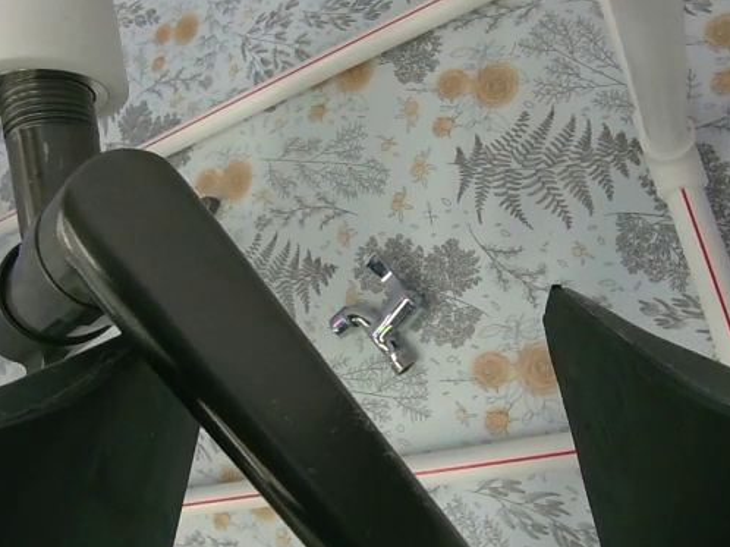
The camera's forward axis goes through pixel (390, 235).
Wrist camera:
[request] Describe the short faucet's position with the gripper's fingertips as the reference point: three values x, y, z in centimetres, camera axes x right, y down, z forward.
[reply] [1.1, 4.2, 32.4]
